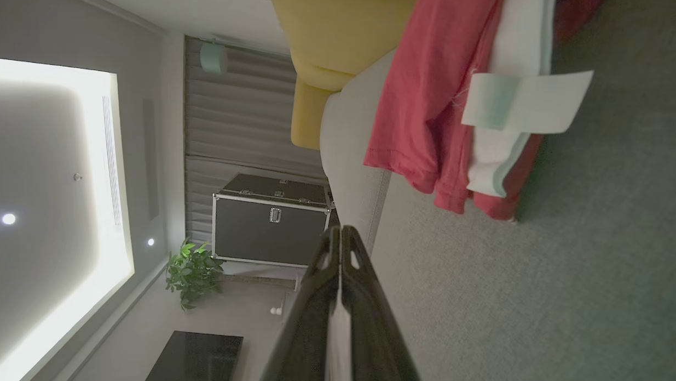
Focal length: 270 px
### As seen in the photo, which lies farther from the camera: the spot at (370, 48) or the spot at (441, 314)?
the spot at (370, 48)

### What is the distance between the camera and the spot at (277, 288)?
roughly 3.68 m

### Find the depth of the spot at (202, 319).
roughly 2.93 m

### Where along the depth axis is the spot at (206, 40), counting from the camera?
roughly 3.22 m

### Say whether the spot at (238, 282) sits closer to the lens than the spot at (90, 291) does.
nope

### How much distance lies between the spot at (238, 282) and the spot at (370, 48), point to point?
roughly 3.36 m

